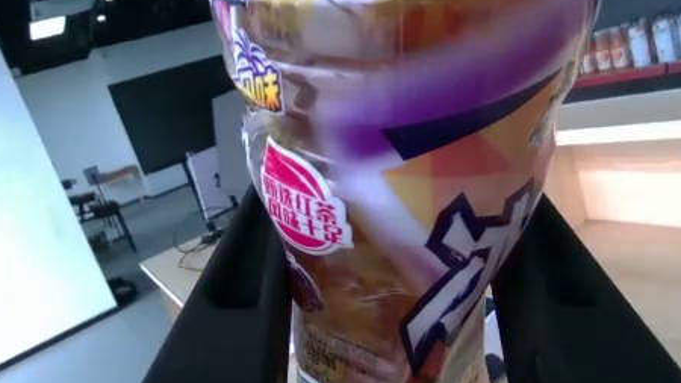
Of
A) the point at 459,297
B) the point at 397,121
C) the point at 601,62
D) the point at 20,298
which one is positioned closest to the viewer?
the point at 397,121

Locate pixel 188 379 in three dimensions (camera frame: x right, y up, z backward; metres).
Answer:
(-0.021, -0.026, -0.069)

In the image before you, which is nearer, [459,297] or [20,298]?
[459,297]

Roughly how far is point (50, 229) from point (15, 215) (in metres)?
0.26

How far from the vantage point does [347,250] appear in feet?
0.26

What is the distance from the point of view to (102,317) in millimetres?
4120

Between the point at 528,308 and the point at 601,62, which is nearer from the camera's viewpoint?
the point at 528,308

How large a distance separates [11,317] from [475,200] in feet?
14.98

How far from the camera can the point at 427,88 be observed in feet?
0.20

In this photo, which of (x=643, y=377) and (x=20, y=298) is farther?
(x=20, y=298)

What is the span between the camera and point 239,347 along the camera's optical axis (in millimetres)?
74

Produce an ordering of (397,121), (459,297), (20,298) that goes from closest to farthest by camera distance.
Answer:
(397,121) < (459,297) < (20,298)

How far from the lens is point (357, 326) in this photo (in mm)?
88

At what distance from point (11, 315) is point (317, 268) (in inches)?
178.78

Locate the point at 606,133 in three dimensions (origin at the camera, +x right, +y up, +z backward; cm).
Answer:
(31.0, 6.7, -56.7)

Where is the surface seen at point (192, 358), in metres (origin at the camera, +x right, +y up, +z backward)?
(-0.021, -0.024, -0.072)

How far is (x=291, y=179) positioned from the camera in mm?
75

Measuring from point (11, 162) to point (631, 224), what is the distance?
4246 millimetres

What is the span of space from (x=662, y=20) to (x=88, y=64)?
5.46 metres

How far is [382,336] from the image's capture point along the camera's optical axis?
8.9 cm

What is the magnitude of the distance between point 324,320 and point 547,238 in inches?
1.75

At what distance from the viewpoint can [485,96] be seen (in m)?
0.06

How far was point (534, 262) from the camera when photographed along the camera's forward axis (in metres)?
0.09
